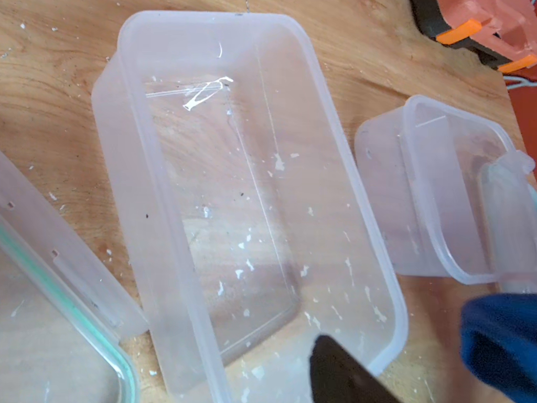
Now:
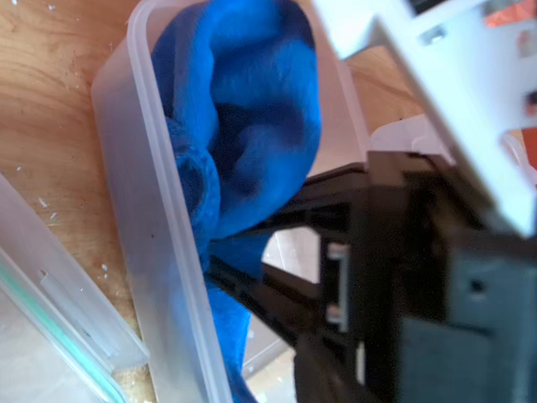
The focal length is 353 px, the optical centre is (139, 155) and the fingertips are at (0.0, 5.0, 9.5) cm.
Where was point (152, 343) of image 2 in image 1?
[154, 316]
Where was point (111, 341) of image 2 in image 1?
[117, 312]
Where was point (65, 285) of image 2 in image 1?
[74, 264]
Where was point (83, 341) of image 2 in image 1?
[92, 313]
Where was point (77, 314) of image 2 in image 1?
[86, 288]
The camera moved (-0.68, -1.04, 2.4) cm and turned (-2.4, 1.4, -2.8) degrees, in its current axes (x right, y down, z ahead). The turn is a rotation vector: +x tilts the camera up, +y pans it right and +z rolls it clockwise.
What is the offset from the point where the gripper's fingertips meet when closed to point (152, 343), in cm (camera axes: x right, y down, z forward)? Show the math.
Match in image 1: (154, 316)
Lens distortion: small
Corrected for the turn = (154, 316) rotated by (2.4, -1.4, 2.8) degrees = (138, 299)
Disparity in y = 299 - 343 = -44 px
Pixels from centre = 299 - 155 = 144 px
Depth = (focal length · move down - pixels from centre · move ahead) / disparity = (353 · (-1.04) - 144 · 2.4) / (-44) = (-367.12 - 345.6) / (-44) = -712.72 / (-44) = 16.2 cm
Right of the camera ≈ 0.6 cm
Down from the camera ≈ 8.1 cm
Offset = (right, down, depth) - fingertips = (0.6, 8.1, 16.2) - (0.0, 5.0, 9.5) = (0.6, 3.1, 6.7) cm
If I closed now, would that point be between the fingertips? no
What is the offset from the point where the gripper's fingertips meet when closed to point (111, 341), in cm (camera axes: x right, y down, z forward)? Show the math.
Match in image 1: (117, 312)
Lens distortion: small
Corrected for the turn = (117, 312) rotated by (2.4, -1.4, 2.8) degrees = (102, 293)
Disparity in y = 293 - 341 = -48 px
Pixels from centre = 293 - 155 = 138 px
Depth = (focal length · move down - pixels from centre · move ahead) / disparity = (353 · (-1.04) - 138 · 2.4) / (-48) = (-367.12 - 331.2) / (-48) = -698.32 / (-48) = 14.5 cm
Right of the camera ≈ -1.2 cm
Down from the camera ≈ 7.2 cm
Offset = (right, down, depth) - fingertips = (-1.2, 7.2, 14.5) - (0.0, 5.0, 9.5) = (-1.2, 2.2, 5.0) cm
If I closed now, would that point be between the fingertips? no
